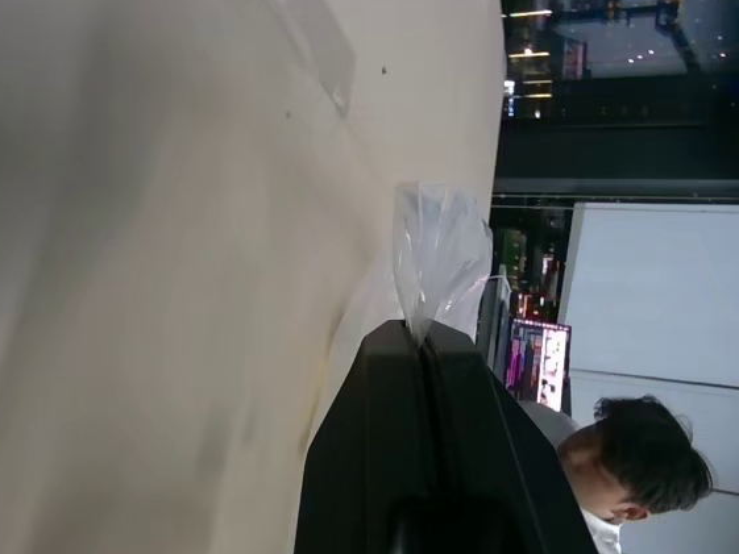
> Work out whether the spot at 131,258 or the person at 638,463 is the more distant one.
person at 638,463
